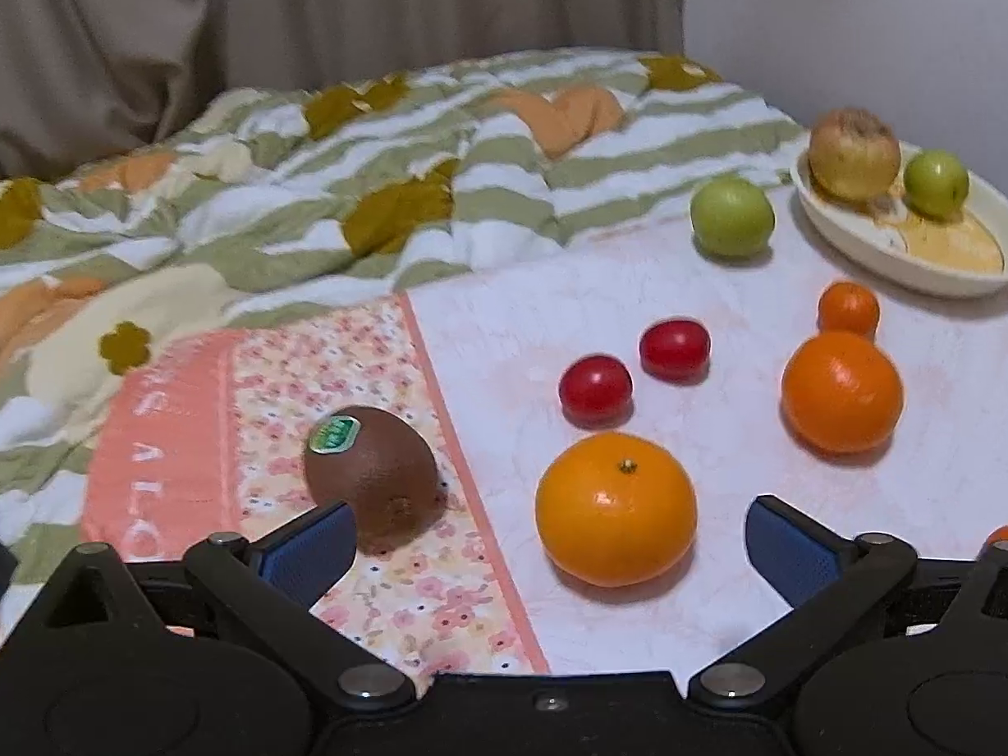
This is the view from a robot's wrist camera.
Of the large yellow-orange orange near 616,502 and the glossy red fruit near 675,346, the larger object in real life is the large yellow-orange orange.
Vertical direction in the photo, the glossy red fruit near 675,346 to the large yellow-orange orange near 616,502: down.
Toward the small green fruit near 734,217, the glossy red fruit near 675,346 must move in the image in this vertical direction: up.
Pushing the small green fruit near 734,217 to the large yellow-orange orange near 616,502 moves it, in depth from the camera, closer
